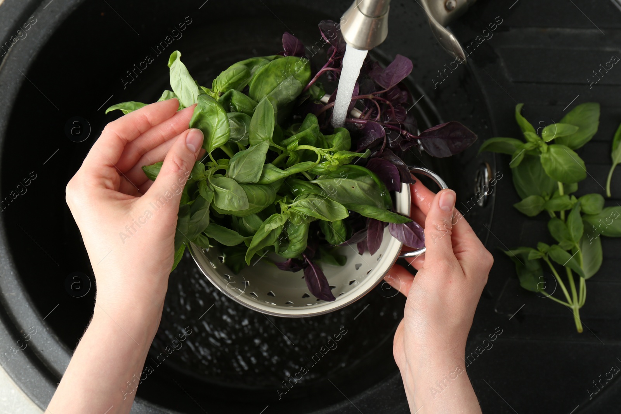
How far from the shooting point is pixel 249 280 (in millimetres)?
535

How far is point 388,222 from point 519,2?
46cm

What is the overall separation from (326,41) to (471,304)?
0.35 meters

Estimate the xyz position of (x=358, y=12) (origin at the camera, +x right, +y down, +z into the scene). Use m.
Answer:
(0.03, -0.14, 0.29)

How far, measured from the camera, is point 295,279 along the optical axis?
57cm

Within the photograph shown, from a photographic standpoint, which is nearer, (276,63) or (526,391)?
(276,63)

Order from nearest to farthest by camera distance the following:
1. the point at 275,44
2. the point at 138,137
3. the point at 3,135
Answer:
the point at 138,137, the point at 3,135, the point at 275,44

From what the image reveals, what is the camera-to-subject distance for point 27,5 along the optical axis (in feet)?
1.88

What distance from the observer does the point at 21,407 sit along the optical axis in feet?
2.23

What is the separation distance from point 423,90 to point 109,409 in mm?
624

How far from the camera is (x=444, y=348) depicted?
0.49 meters

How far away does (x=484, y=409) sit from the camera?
0.62 metres

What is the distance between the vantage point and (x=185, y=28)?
0.69m

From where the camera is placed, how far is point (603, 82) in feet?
2.18

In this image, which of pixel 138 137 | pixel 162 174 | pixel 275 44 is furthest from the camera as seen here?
pixel 275 44

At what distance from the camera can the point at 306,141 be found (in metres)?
0.42

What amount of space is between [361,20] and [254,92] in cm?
18

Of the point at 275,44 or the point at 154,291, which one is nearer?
the point at 154,291

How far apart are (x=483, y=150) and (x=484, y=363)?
328 millimetres

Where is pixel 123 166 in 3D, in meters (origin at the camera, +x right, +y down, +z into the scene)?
(-0.22, -0.05, 0.48)

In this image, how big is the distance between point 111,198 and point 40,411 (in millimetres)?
491

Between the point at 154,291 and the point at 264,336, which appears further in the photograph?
the point at 264,336

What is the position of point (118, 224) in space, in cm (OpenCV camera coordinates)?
(-19, 2, 42)
